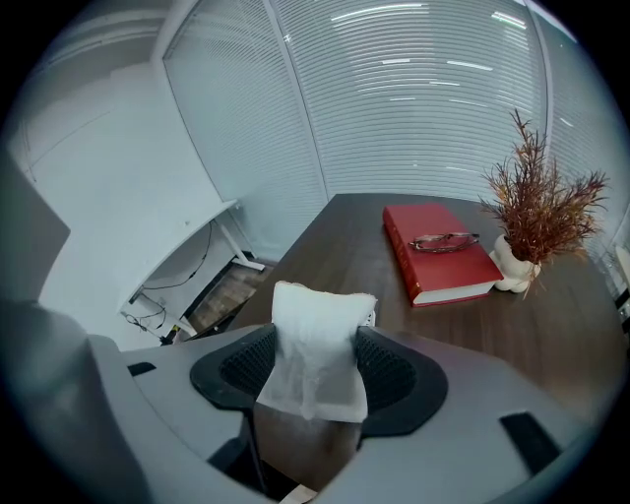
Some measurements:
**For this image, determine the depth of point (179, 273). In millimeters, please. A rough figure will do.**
1131

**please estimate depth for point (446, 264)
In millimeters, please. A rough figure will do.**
202

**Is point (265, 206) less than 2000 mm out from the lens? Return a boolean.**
true

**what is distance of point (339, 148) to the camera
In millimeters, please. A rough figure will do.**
623

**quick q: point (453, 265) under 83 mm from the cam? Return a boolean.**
false

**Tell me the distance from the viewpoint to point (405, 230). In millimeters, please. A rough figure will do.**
289

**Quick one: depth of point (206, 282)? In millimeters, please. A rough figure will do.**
1461

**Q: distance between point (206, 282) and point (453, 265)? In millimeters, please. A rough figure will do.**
1983

